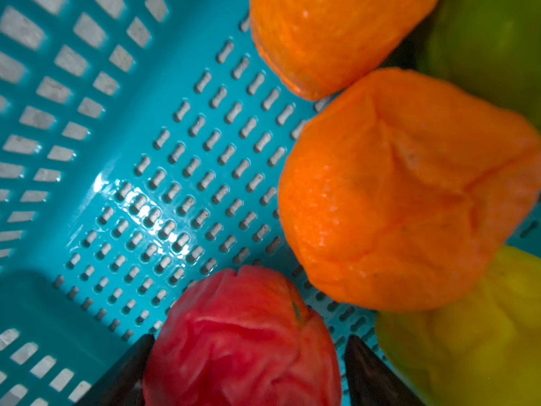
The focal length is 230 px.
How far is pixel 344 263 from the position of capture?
0.211ft

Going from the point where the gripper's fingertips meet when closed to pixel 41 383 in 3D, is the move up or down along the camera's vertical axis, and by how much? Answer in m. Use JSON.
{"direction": "down", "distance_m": 0.022}

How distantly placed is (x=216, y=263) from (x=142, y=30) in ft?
0.315

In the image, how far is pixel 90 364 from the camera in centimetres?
10.7

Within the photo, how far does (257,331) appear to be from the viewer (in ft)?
0.220

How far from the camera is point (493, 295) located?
0.241 ft

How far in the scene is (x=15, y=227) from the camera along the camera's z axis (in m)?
0.090

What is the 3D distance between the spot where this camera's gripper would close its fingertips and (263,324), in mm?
31

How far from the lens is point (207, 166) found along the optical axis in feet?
0.350

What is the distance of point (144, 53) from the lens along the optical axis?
0.089 meters

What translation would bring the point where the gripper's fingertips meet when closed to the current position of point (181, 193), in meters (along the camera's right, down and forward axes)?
(-0.035, -0.059, 0.016)

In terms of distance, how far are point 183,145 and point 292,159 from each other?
0.201ft

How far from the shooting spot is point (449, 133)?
0.059 meters

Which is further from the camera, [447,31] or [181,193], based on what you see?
[181,193]

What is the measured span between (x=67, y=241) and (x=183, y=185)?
0.066m

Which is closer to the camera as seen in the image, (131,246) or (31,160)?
(31,160)

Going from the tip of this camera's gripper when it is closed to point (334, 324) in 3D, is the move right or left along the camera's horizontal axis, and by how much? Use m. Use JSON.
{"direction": "right", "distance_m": 0.043}

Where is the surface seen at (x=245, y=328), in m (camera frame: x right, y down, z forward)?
(-0.008, 0.036, 0.067)

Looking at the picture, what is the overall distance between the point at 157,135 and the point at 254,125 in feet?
0.149

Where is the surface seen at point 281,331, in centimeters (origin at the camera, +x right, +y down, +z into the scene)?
(0.3, 3.7, 6.8)

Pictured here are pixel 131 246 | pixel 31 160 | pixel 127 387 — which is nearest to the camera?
pixel 127 387

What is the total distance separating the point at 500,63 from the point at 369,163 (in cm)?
4.2

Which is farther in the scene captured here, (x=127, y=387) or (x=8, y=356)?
(x=8, y=356)

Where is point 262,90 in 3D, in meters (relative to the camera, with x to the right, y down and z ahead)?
(-0.004, -0.047, 0.103)

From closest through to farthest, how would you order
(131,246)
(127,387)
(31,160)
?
(127,387) < (31,160) < (131,246)

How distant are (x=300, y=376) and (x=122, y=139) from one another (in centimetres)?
11.3

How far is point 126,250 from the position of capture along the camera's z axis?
11.0 cm
